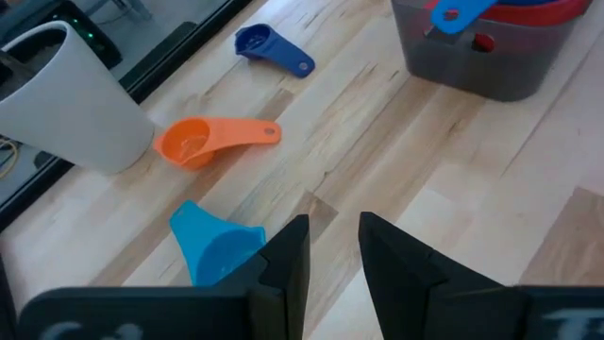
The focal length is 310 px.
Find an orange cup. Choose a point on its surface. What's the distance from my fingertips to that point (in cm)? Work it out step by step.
Where the fingertips would meet: pixel (333, 226), depth ≈ 11.0 cm
Orange cup: pixel (198, 135), depth ≈ 35.0 cm
Ahead = object depth − fingertip depth = 35.0 − 11.0 = 24.0 cm
Right of the fingertips ≈ -13.2 cm
Down from the fingertips ≈ -6.2 cm
Total distance = √(ahead² + right² + down²) = √(24.0² + (-13.2)² + (-6.2)²) = 28.1 cm
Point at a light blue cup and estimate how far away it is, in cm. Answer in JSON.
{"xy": [219, 244], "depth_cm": 25.5}
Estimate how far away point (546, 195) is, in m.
0.219
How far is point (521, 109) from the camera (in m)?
0.259
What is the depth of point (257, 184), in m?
0.309
